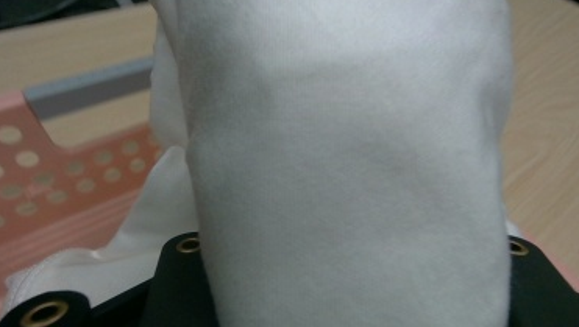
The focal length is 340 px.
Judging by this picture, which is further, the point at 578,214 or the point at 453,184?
the point at 578,214

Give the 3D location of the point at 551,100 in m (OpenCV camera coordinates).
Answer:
(0.261, -0.063, 0.327)

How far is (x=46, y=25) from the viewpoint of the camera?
0.343m

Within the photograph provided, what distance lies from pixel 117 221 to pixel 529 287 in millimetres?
210

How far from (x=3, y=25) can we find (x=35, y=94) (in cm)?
191.9

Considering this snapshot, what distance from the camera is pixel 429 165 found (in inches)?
1.92

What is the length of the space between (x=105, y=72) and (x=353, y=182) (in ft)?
0.544

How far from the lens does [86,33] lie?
34.1 centimetres

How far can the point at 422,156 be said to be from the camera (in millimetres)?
49

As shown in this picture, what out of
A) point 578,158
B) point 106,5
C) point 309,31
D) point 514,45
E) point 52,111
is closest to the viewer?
point 309,31

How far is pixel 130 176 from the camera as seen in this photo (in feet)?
0.696

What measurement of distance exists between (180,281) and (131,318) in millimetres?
15

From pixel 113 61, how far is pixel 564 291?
13.92 inches

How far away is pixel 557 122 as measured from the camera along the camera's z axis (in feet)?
1.003

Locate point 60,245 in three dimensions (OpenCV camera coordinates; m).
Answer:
(-0.132, 0.047, 0.197)

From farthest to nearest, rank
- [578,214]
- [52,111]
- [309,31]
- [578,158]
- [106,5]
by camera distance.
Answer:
1. [106,5]
2. [578,158]
3. [578,214]
4. [52,111]
5. [309,31]

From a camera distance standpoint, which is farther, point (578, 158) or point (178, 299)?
point (578, 158)

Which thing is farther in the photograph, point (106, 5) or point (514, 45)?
point (106, 5)

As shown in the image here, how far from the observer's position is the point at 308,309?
5.1cm

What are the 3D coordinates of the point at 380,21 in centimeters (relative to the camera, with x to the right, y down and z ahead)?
(1.3, -2.1, 4.9)

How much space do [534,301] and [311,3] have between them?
65mm

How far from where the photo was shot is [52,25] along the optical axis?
344mm

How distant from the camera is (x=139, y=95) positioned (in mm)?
292
